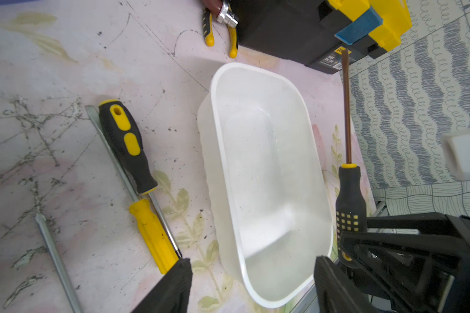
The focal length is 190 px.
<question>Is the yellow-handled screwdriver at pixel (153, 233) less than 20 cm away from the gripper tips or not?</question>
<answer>Yes</answer>
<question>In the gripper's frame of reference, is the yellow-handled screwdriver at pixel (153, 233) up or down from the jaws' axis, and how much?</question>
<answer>Down: 4.5 cm</answer>
